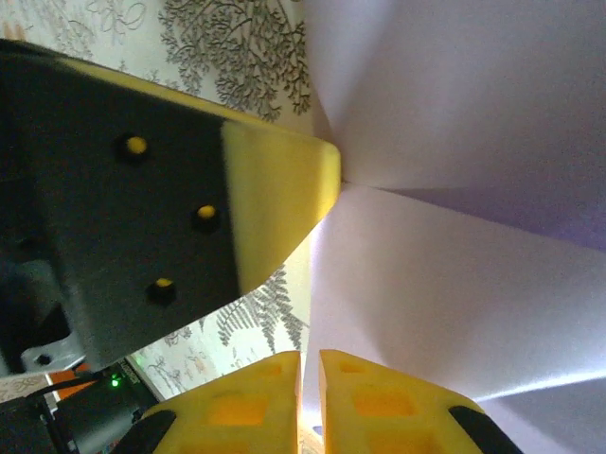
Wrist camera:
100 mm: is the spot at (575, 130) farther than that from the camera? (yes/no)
No.
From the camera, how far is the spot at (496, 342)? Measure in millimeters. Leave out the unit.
82
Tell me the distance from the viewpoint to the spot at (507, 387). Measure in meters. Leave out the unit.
0.084
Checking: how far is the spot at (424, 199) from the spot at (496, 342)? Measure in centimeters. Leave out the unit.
3.6
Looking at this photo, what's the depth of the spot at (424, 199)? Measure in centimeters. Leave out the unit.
8.4
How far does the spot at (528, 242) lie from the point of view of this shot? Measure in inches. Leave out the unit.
2.8
